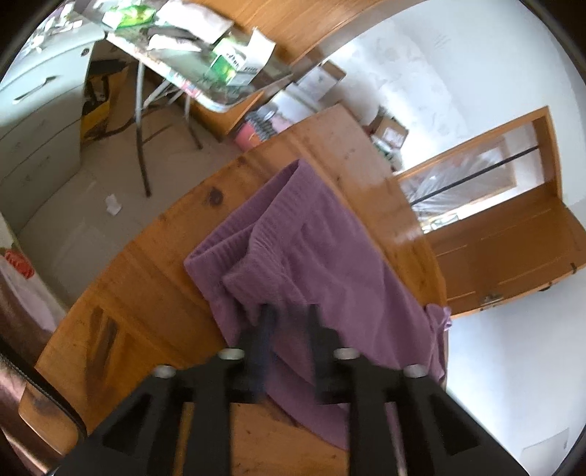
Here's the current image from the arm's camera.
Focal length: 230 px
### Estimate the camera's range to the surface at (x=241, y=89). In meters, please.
0.435 m

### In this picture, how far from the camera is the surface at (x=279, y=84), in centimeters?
96.7 cm

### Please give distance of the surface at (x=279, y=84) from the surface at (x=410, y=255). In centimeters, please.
108.5 cm

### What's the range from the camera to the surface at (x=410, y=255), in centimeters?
45.6 cm

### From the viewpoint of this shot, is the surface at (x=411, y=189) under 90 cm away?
nope

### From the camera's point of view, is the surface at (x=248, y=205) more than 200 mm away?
nope

